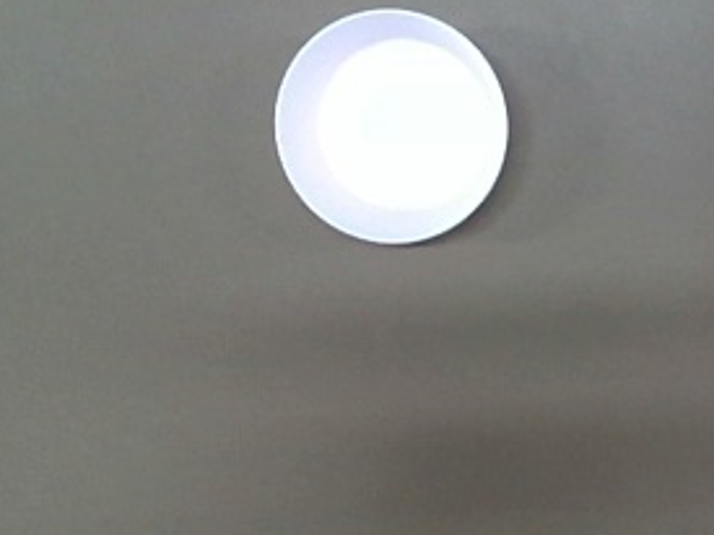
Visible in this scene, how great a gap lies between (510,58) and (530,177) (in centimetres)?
6.6

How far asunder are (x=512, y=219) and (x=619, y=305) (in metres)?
0.08

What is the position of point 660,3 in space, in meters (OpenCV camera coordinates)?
(0.162, -0.142, 0.518)

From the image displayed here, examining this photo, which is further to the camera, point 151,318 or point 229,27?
point 151,318

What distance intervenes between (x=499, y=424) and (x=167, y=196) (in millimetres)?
228

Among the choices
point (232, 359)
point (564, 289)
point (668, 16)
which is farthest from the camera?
point (232, 359)

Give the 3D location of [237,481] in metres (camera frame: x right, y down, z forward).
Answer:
(-0.067, 0.125, 0.613)

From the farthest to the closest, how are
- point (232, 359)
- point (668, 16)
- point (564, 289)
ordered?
point (232, 359), point (564, 289), point (668, 16)

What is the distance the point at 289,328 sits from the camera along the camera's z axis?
0.59m

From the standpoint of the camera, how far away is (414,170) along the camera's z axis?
0.56 metres

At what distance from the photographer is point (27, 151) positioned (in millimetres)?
605

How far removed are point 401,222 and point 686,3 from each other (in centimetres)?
19.4

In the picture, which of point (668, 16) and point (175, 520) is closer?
point (668, 16)

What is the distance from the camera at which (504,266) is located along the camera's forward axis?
55.9cm

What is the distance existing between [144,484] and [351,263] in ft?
0.60

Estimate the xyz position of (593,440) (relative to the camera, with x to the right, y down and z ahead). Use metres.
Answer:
(0.135, 0.099, 0.564)

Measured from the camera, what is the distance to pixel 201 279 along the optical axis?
597 mm

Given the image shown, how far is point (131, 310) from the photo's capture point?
60.8cm

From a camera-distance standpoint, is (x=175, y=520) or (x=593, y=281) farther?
(x=175, y=520)

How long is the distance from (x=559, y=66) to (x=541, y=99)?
2.1cm

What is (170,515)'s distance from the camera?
625 mm

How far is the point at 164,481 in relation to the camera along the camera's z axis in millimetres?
622

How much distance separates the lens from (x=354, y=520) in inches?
23.71
